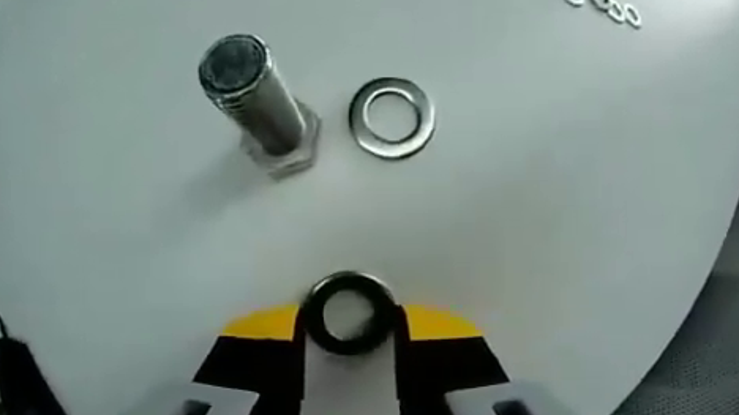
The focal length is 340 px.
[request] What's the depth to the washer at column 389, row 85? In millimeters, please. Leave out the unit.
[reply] 145
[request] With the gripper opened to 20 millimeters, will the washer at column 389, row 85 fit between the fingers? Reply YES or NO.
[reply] NO
